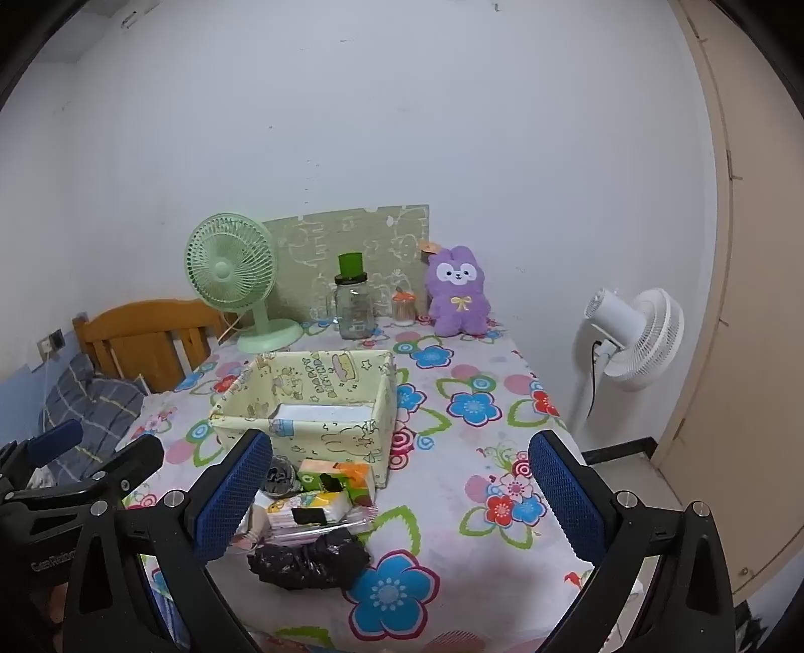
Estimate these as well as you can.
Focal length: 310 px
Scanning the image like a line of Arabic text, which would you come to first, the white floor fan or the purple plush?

the white floor fan

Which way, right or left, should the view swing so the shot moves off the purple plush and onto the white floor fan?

right

